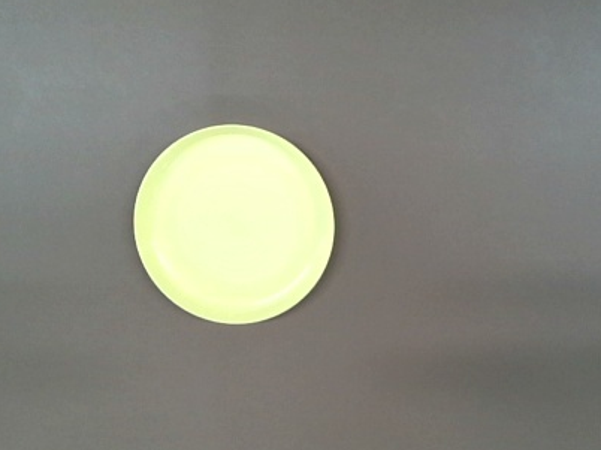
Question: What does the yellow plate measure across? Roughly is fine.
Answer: 19 centimetres.

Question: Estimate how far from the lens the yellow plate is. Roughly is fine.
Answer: 54 centimetres.

